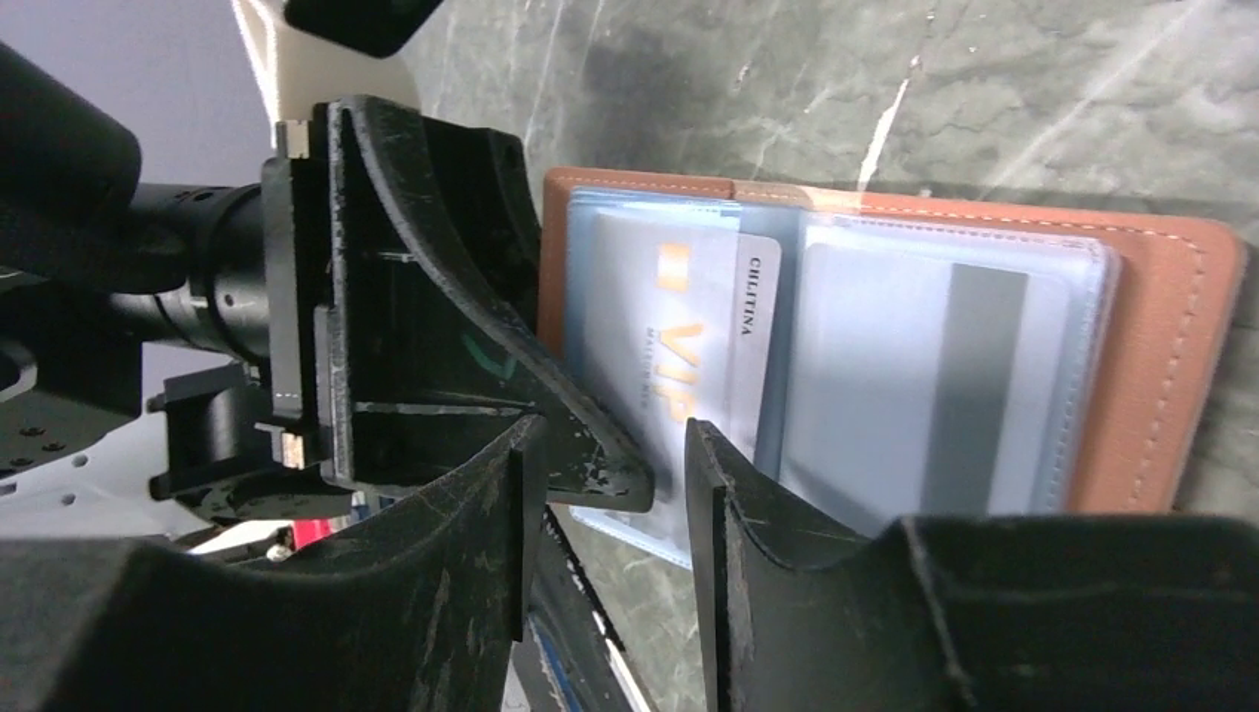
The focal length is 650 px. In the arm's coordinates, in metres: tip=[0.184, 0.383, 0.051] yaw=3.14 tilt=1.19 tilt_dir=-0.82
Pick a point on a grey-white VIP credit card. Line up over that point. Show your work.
Grey-white VIP credit card: pixel (698, 334)
Spot straight below the gripper: (757, 412)
Offset right in the picture: about 0.002 m
Offset up in the picture: about 0.022 m
Picture right, in the arm's axes = (cos(yaw), sin(yaw)) = (cos(3.14), sin(3.14)) = (-1.000, 0.002)
Picture up, in the arm's axes = (-sin(yaw), cos(yaw)) = (-0.002, -1.000)
Move = offset right * picture right + offset up * picture up = 0.002 * (-1.000, 0.002) + 0.022 * (-0.002, -1.000) = (-0.002, -0.022) m
New position = tip + move = (0.184, 0.383) + (-0.002, -0.022) = (0.182, 0.361) m
Length of the move = sqrt((-0.002)^2 + (-0.022)^2) = 0.022 m
Lined up to begin with (within 0.02 m)? 0.022 >= 0.02, so no
